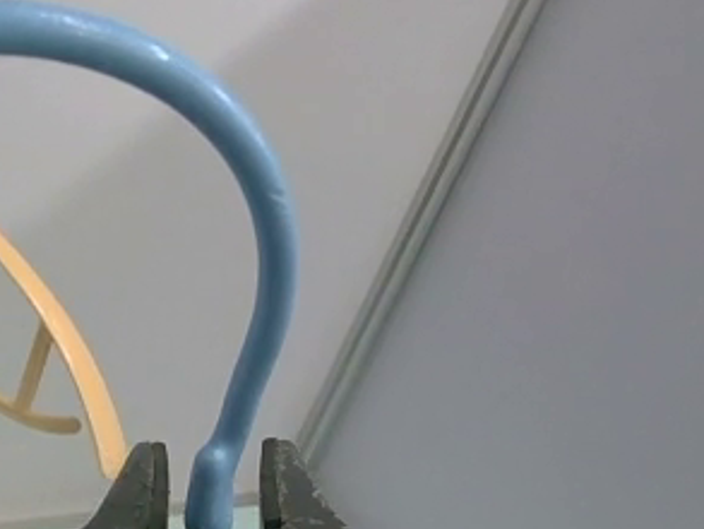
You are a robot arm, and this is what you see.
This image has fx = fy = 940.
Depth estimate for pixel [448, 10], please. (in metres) 0.984
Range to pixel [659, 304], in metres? 0.933
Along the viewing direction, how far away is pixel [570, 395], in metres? 0.984
